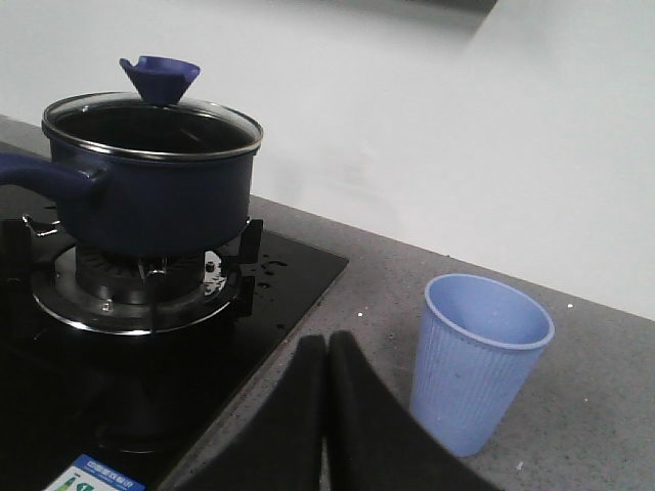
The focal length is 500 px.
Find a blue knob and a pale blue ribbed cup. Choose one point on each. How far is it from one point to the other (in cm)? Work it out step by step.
Blue knob: pixel (160, 77), depth: about 36.4 cm
Pale blue ribbed cup: pixel (480, 360), depth: about 29.4 cm
Offset across the image: about 28.2 cm
Depth offset = 36.4 - 29.4 = 7.0 cm
Distance = sqrt(offset across the image^2 + depth offset^2) = sqrt(28.2^2 + 7.0^2) = 29.1 cm
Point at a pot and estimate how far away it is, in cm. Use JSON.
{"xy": [155, 188], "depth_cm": 34.6}
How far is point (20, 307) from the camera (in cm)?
40.5
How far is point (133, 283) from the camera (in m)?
0.406
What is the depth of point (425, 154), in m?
0.613
